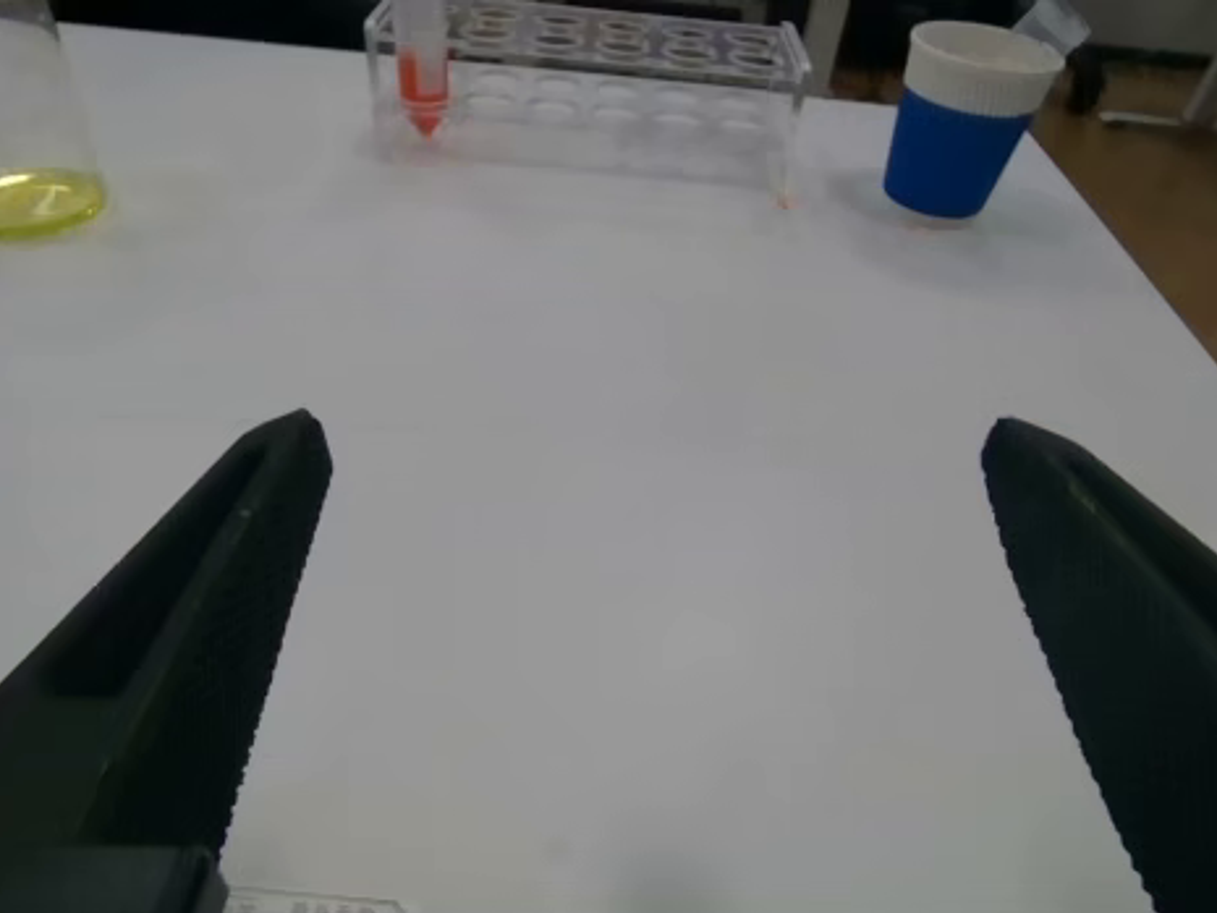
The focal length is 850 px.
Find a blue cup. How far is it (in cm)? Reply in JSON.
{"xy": [980, 74], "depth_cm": 41.9}
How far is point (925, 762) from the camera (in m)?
0.244
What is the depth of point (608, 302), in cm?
40.4
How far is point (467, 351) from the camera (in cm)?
36.6
